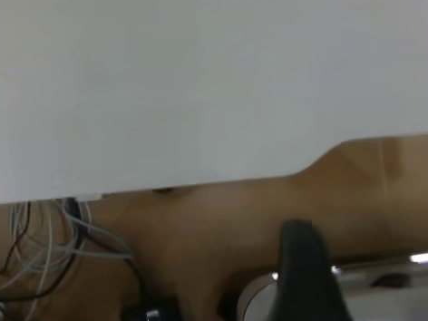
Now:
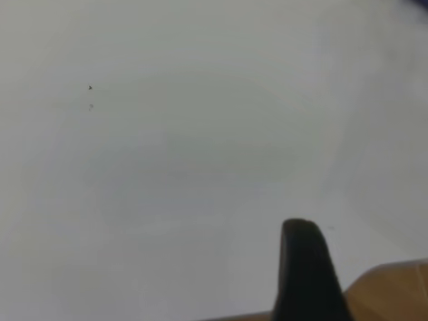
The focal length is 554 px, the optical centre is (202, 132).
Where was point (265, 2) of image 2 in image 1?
out of view
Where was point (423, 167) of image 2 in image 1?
[407, 41]
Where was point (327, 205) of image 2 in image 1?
[304, 78]
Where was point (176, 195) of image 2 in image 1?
[147, 61]
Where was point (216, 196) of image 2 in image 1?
[189, 64]
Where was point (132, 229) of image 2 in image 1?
[101, 95]
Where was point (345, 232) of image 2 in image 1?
[318, 107]
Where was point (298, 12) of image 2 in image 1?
out of view
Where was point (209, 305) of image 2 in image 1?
[179, 173]
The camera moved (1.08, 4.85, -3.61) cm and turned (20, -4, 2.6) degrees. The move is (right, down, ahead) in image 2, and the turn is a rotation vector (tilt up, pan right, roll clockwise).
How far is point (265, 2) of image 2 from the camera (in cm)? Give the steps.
Match in image 1: out of view, so can't triangulate
Depth by eye ≈ 59.3 cm
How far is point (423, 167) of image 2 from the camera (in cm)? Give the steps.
Match in image 1: (407, 41)
Lens distortion: small
With the camera's turn undone = (407, 41) rotated by (-20, 4, -2.6) degrees = (453, 226)
Shift in y = 226 - 167 = 59 px
Pixels from centre = 226 - 132 = 94 px
Depth = (focal length · move down - pixels from centre · move ahead) / shift = (554 · 4.85 - 94 · (-3.61)) / 59 = (2686.9 - (-339.34)) / 59 = 3026.24 / 59 = 51.3 cm
